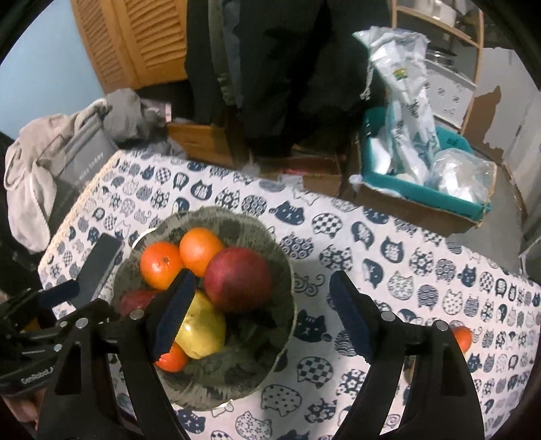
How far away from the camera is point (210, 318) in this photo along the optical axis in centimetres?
18.2

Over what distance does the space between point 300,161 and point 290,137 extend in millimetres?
118

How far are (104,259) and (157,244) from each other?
154 millimetres

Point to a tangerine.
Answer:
[462, 338]

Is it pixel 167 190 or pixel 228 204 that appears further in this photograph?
pixel 167 190

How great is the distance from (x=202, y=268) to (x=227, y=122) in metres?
0.593

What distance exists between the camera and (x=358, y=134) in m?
0.434

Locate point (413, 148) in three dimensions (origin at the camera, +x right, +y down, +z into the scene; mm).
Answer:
(326, -151, 342)

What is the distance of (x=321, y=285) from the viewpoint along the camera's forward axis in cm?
21.1

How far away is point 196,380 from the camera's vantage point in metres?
0.183

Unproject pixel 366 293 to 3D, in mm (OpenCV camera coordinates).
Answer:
(117, 83, 202)

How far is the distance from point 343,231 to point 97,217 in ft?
1.511

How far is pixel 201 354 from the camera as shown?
0.166 m

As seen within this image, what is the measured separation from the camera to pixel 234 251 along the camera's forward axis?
0.636 feet

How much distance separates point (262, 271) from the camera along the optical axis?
7.45 inches

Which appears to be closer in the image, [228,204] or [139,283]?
[139,283]

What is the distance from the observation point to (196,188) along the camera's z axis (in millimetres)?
328

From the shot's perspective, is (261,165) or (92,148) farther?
(261,165)
